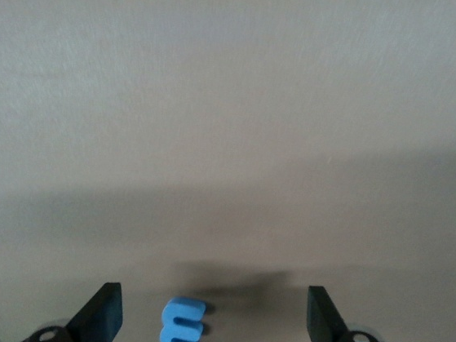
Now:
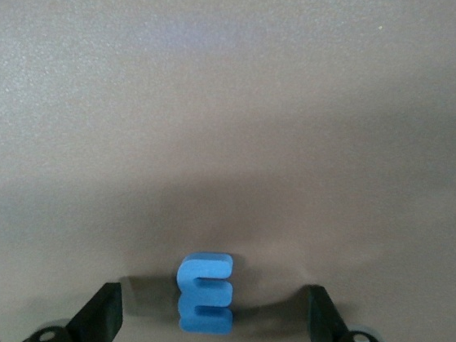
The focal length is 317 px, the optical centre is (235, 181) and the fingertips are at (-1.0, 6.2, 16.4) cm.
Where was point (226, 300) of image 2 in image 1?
[196, 337]
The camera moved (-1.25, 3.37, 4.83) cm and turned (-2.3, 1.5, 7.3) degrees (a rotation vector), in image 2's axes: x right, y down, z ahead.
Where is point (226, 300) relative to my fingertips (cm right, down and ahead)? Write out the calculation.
Same point in image 1: (196, 337)
Lens distortion: small
With the camera's turn undone = (196, 337) rotated by (2.3, -1.5, -7.3) degrees = (207, 326)
Disparity in y = 326 − 300 = 26 px
Pixels from centre = 326 − 181 = 145 px
Depth = (focal length × move down − pixels from centre × move ahead) / disparity = (317 × 3.37 − 145 × 4.83) / 26 = (1068.29 − 700.35) / 26 = 367.94 / 26 = 14.2 cm
Right of the camera = (x − centre x) × depth / focal length = (226 − 235) × 14.2 / 317 = -0.4 cm
Down from the camera = (y − centre y) × depth / focal length = (300 − 181) × 14.2 / 317 = 5.3 cm
From the fingertips = (right, down, depth) − fingertips = (-0.4, 5.3, 14.2) − (-1.0, 6.2, 16.4) = (0.6, -0.9, -2.2) cm
If I closed now, would that point be between the fingertips? maybe
